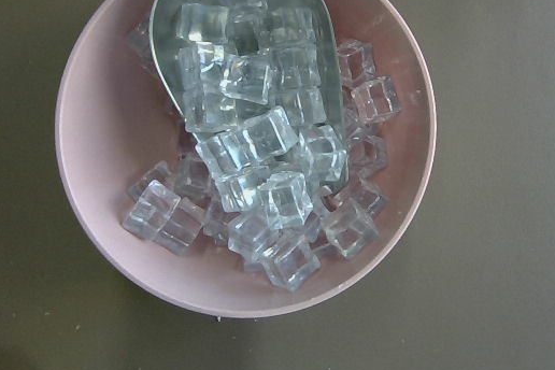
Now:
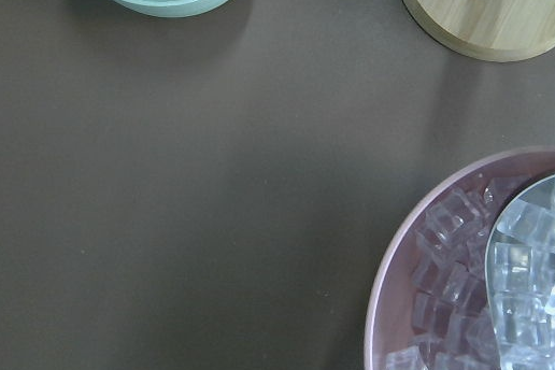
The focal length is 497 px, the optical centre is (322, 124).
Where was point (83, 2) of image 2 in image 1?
out of view
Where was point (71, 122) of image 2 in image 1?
out of view
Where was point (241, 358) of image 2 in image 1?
[49, 214]
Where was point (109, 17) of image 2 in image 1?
out of view
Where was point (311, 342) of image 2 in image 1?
hidden
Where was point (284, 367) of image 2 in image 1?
hidden
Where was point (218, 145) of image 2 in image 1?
out of view
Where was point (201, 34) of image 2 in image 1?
out of view
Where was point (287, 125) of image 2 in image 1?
[39, 4]
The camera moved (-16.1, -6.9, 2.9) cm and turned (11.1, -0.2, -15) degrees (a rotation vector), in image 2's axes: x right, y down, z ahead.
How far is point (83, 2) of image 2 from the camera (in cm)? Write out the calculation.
Same point in image 1: out of view, so can't triangulate
Estimated depth ~ 36.5 cm
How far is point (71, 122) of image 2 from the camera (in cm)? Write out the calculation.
Same point in image 1: out of view, so can't triangulate
Estimated depth ~ 34.2 cm
